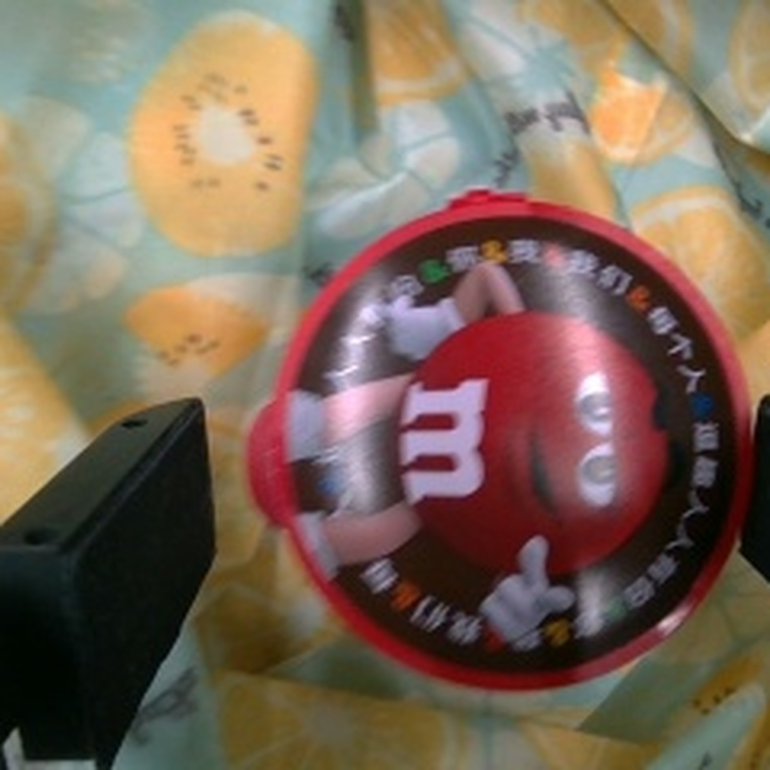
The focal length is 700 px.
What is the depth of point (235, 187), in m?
0.138
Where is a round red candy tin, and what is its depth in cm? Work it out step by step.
Location: (505, 453)
Endpoints: (373, 249), (654, 644)
Size in pixels = √((654 − 373)² + (644 − 249)²) = 485 px
Actual size ≈ 5.9 cm
Depth = focal length × actual size / size in pixels = 700 × 5.9 / 485 = 8.5 cm
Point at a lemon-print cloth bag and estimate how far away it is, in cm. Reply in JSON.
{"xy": [68, 184], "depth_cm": 14.5}
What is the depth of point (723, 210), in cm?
16.2
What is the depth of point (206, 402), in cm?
15.0
